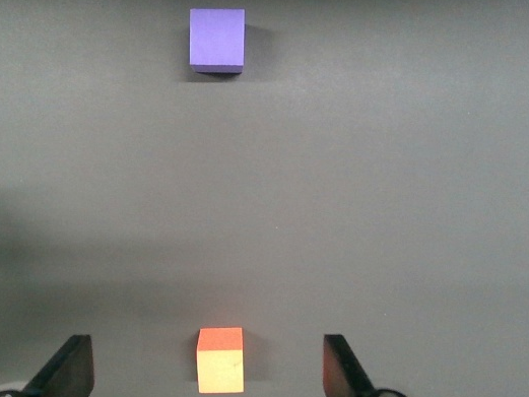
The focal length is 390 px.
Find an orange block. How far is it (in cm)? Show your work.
Position in the image: (220, 360)
Endpoints: (220, 328), (220, 393)
Size in pixels = 393 - 328 = 65 px
Real size ≈ 8.4 cm
Depth = focal length · real size / size in pixels = 390 · 8.4 / 65 = 50.4 cm
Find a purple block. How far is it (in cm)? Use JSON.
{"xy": [216, 39], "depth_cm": 43.4}
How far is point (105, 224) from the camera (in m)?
0.54
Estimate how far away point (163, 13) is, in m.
0.48
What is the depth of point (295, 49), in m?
0.49
